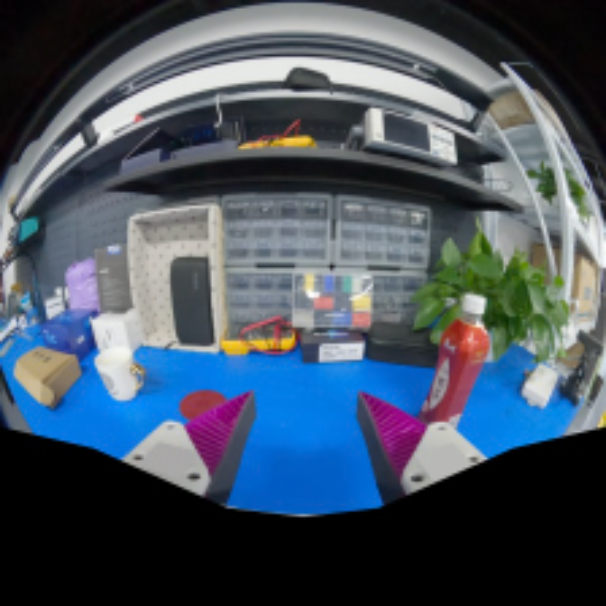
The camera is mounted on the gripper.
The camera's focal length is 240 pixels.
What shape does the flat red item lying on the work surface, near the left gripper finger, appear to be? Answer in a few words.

Round, like a disc

Check which of the spot at pixel [309, 285] and the spot at pixel [315, 455] is farther from the camera.

the spot at pixel [309, 285]

What's the z-distance of the point at [339, 344] from the camera?

51.2 centimetres

Tell me by how much the spot at pixel [223, 358] is farther from the camera than the spot at pixel [193, 415].

19.9 centimetres

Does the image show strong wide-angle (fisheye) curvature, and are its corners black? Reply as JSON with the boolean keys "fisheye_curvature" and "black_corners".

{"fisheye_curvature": true, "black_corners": true}

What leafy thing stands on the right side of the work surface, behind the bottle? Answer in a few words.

A green potted plant

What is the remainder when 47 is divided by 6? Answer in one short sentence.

The remainder is 5.

the blue table at [304, 407] or the red bottle at [461, 361] nearer to camera

the red bottle

